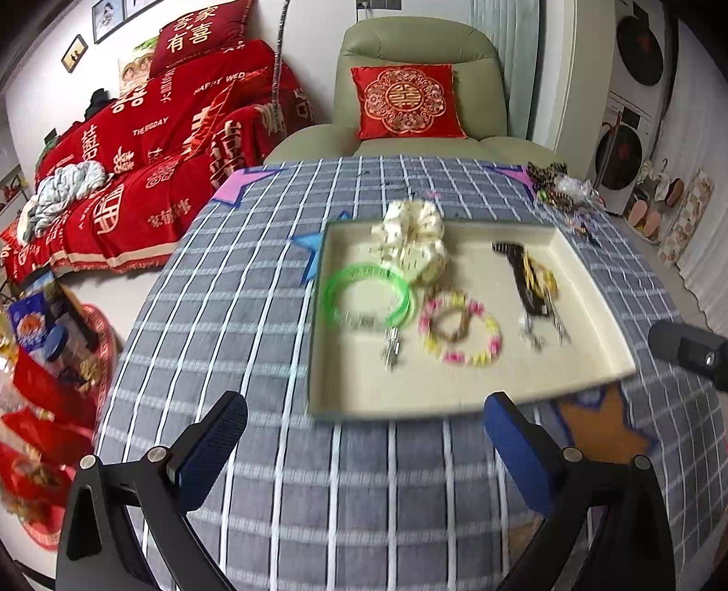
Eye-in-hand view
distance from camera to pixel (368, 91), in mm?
The camera is 904 mm from pixel (368, 91).

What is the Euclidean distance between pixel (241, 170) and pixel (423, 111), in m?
It comes to 0.728 m.

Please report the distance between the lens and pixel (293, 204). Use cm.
Maybe 40.0 cm.

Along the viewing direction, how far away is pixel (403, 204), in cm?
The depth is 28.4 cm.

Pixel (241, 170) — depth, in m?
Depth: 0.528 m.

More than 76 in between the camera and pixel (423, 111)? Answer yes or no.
no

